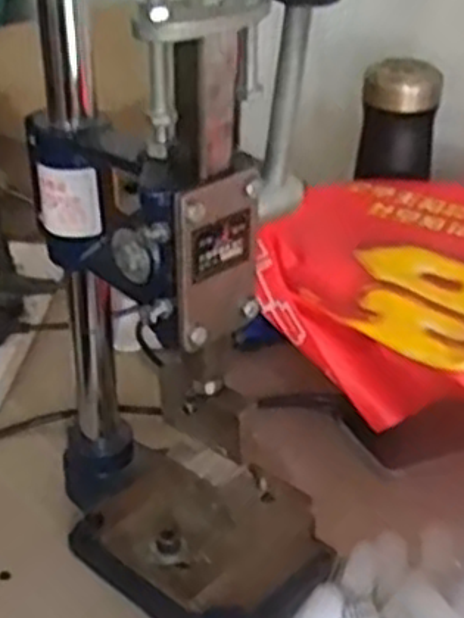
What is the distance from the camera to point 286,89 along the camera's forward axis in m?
0.488

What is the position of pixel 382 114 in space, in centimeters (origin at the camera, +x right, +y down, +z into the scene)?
(13.7, -17.7, 85.2)

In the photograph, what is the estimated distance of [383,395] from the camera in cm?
66.5

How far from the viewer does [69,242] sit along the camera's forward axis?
536mm

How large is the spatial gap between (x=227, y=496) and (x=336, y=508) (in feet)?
0.550

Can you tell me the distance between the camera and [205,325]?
18.70 inches

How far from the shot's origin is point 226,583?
1.770 feet

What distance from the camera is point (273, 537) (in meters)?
0.576

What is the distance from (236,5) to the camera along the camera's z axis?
41.3cm

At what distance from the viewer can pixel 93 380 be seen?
0.618m

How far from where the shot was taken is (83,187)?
1.699 ft

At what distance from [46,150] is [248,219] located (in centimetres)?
12.6

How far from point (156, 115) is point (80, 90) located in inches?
4.39

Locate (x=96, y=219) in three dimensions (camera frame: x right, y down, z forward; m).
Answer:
(-0.078, -0.051, 0.527)

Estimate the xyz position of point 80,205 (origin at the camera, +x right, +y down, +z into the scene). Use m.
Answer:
(-0.086, -0.058, 0.518)

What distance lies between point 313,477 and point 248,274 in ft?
0.924
